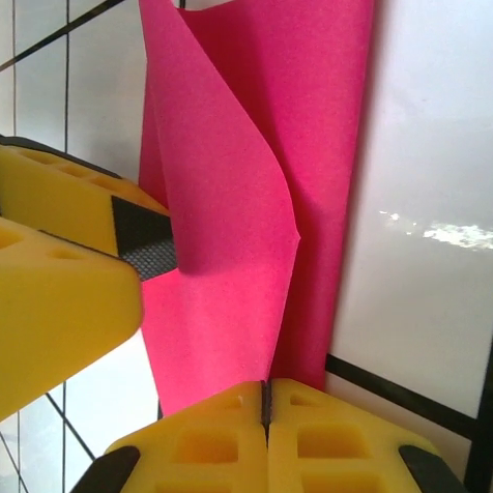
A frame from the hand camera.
1. In this camera frame, is the paper seen at x=255, y=85 above or below where the gripper is pointing, i.e. should it move up or down?
Up
